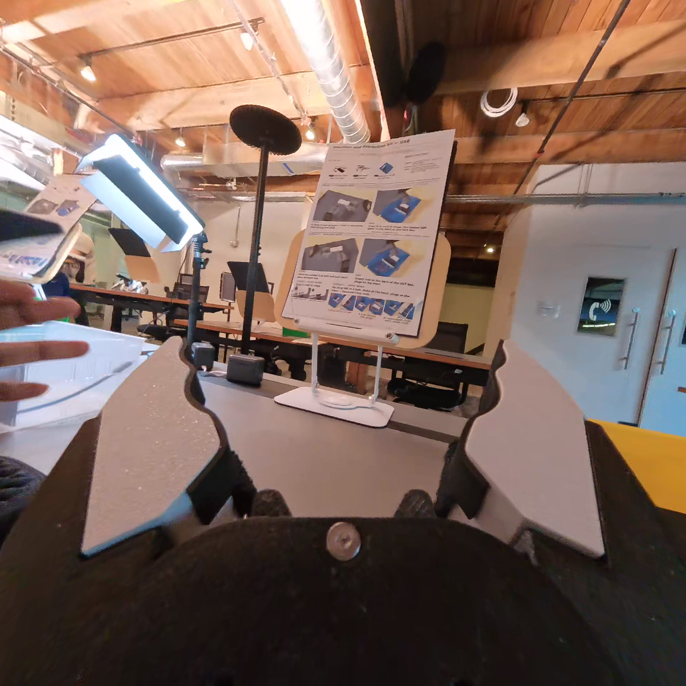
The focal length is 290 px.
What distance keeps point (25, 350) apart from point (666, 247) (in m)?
5.722

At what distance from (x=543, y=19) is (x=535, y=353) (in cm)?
353.0

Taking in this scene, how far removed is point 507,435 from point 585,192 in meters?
5.315

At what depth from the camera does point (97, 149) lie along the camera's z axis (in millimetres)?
683

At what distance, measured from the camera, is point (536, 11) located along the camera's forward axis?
2.225m

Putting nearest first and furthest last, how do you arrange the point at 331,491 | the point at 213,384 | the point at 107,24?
the point at 331,491 < the point at 213,384 < the point at 107,24

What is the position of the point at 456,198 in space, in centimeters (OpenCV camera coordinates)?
(162.1, -205.9, 410.1)

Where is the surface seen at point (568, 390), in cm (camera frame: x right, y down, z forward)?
(318.6, 67.3, 405.8)

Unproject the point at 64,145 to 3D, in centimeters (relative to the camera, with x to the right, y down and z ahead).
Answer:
(-361.4, -255.8, 373.0)

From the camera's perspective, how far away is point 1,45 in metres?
2.781

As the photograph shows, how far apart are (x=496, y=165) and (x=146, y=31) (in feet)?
14.435

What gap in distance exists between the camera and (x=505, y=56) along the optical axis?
2477 mm

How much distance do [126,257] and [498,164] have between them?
484.7 cm

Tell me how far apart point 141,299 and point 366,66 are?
121.37 inches

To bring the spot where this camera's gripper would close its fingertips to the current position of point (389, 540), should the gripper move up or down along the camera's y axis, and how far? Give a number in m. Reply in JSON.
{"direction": "down", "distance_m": 0.043}

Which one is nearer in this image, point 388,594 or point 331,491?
point 388,594

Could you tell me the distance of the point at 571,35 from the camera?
2336mm

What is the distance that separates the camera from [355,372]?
116.40 inches

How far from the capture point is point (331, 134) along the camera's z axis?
361.5cm

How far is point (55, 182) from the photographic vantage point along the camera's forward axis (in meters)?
1.063

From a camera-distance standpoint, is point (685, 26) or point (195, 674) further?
point (685, 26)

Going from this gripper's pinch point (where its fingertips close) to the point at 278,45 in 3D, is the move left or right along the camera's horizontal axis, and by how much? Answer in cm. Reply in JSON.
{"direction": "left", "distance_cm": 62.4}

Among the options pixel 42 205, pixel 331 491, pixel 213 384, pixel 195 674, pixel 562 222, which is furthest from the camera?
pixel 562 222

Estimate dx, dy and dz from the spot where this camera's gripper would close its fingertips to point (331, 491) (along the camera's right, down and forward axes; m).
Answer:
(-0.012, 0.160, 0.150)

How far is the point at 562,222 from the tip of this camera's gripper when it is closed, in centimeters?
521.1

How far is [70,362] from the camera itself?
35.3cm
